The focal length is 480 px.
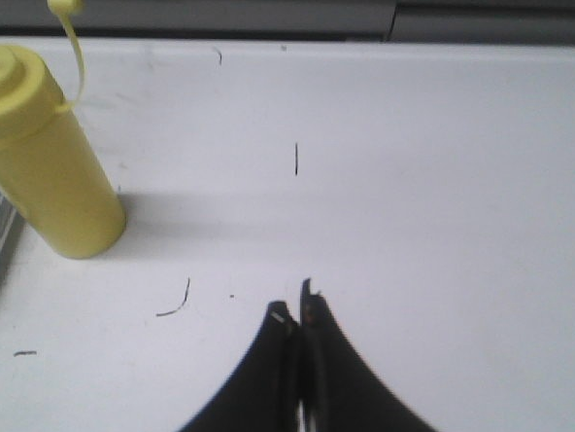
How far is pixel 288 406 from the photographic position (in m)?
0.073

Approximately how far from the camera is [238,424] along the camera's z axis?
6.7 centimetres

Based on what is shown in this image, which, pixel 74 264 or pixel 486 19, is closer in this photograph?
pixel 74 264

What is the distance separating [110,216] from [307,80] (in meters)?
0.246

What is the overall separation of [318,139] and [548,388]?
271 mm

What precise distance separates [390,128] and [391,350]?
0.708 feet

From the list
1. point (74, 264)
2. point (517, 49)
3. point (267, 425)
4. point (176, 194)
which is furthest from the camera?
point (517, 49)

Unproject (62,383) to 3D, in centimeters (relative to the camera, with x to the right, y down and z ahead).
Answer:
(-15.3, 11.4, 33.2)

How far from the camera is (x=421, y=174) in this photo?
0.434 meters

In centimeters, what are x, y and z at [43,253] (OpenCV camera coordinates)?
(-19.3, 2.9, 38.2)

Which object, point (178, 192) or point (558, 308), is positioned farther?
point (178, 192)

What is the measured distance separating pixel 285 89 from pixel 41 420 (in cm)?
35.1

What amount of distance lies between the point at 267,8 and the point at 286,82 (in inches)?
3.18

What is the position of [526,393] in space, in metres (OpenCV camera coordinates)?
(0.165, 0.122, 0.335)

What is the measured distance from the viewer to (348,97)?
0.484 metres

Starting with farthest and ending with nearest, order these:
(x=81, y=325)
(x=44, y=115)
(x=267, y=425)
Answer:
(x=81, y=325)
(x=44, y=115)
(x=267, y=425)

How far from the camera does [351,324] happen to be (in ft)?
1.178

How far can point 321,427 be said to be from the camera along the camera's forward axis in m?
0.066

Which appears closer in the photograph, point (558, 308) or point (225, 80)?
point (558, 308)

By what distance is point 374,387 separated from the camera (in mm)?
76

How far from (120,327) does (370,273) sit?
19.3cm

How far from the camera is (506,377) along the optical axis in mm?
341

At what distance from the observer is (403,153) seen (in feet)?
1.468
